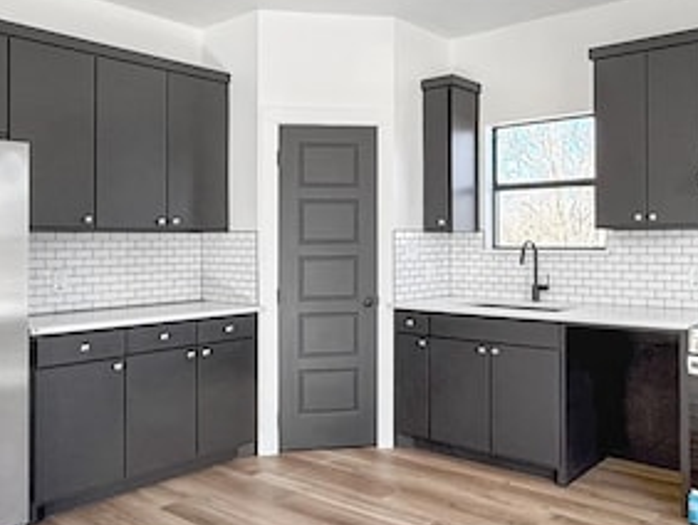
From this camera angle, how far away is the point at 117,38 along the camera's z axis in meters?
4.48

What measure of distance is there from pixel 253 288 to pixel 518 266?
174cm

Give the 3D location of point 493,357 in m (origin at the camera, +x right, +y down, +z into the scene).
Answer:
(0.85, 0.53, 3.91)

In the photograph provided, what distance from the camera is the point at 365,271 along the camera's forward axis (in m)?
4.49

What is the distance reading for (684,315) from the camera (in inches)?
140

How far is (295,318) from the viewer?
4.48 metres

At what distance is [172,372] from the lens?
159 inches

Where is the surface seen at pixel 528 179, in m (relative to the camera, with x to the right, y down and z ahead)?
(1.24, -0.58, 4.54)

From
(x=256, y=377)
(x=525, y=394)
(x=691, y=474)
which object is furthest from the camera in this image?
(x=256, y=377)

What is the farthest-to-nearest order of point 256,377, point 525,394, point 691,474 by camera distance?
point 256,377 → point 525,394 → point 691,474

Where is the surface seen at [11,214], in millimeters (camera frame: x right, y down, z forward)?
(-1455, -235, 3285)

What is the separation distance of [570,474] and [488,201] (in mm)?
1885

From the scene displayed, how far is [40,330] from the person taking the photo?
3.55 metres

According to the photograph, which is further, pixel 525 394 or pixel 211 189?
pixel 211 189

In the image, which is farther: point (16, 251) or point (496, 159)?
point (496, 159)

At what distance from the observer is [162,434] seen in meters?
3.99

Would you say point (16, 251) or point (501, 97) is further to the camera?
point (501, 97)

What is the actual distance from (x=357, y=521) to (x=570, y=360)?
1363 millimetres

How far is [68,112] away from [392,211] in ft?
6.32

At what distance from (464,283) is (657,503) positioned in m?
1.98

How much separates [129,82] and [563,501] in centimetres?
331

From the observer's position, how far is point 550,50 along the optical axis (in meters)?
4.33

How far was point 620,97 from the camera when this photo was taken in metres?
3.64
